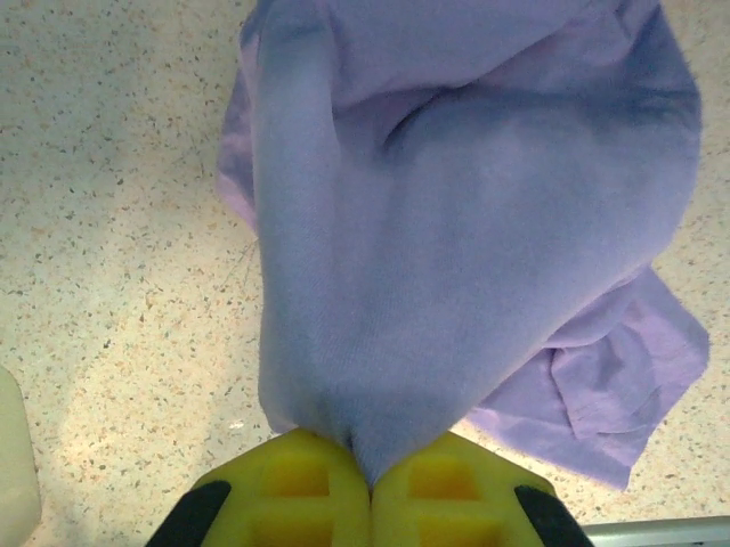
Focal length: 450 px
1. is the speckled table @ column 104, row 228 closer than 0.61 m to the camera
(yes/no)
Yes.
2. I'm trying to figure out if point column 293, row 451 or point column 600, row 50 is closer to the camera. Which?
Point column 293, row 451.
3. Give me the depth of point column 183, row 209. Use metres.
Around 0.265 m.
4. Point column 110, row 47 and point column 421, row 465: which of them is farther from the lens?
Point column 110, row 47.
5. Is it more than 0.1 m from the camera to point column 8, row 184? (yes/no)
Yes.
